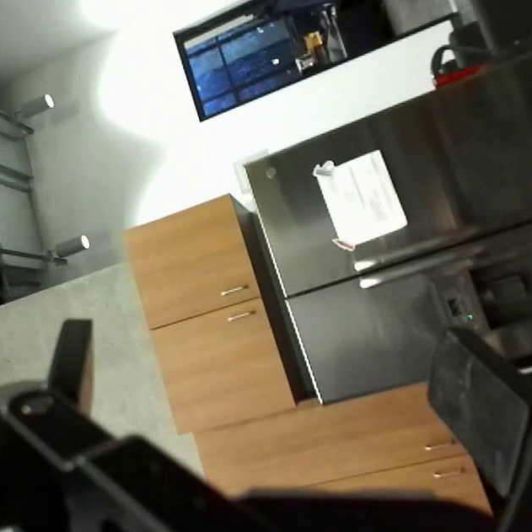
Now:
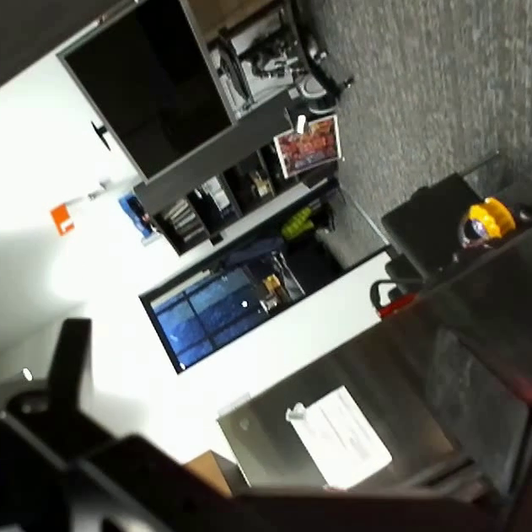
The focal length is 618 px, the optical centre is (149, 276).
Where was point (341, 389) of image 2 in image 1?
[376, 153]
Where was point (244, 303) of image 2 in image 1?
[275, 61]
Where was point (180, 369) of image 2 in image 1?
[202, 116]
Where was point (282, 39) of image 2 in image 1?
out of view
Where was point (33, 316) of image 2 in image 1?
[59, 39]
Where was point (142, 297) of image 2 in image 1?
[177, 34]
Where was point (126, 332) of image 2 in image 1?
[154, 73]
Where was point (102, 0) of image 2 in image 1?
out of view
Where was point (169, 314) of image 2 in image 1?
[197, 59]
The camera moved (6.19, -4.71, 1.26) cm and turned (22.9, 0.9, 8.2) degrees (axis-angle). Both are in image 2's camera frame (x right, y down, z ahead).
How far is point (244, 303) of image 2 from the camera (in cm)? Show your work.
In image 1: (275, 61)
Lens distortion: small
Corrected for the turn = (275, 61) rotated by (-22.9, -0.9, -8.2) degrees = (245, 302)
Disparity in x = 245 - 244 = 1 px, too small to triangulate
Estimated depth ≈ 499.5 cm
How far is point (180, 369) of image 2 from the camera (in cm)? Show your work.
In image 1: (202, 116)
Lens distortion: small
Corrected for the turn = (202, 116) rotated by (-22.9, -0.9, -8.2) degrees = (186, 361)
Disparity in y = 361 - 369 = -8 px, too small to triangulate
Estimated depth ≈ 485.2 cm
